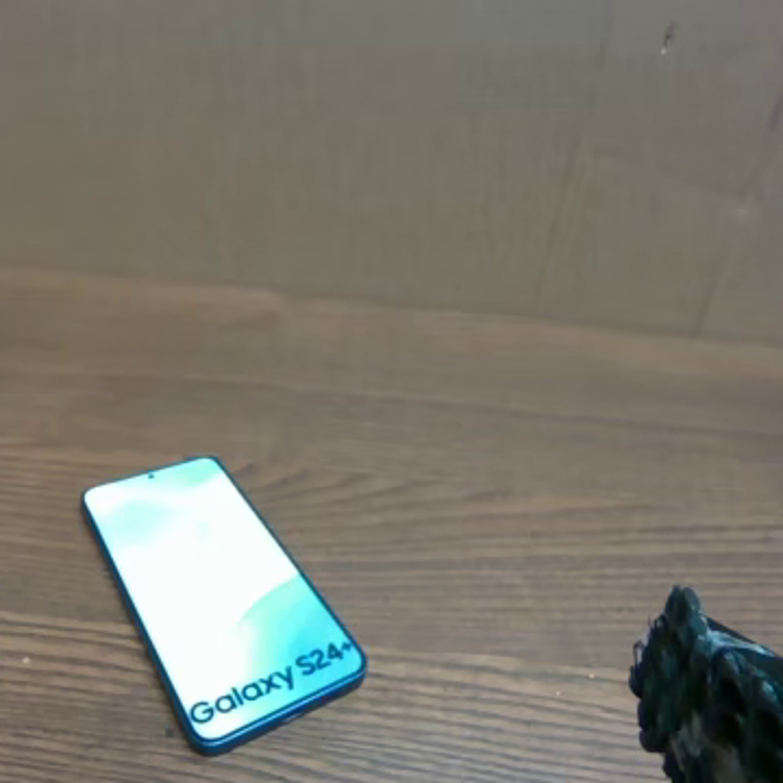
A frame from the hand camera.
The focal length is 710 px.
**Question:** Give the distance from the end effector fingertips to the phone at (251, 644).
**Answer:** 0.20 metres.

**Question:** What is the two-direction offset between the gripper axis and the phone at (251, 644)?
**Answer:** Left: 0.03 metres, down: 0.14 metres.

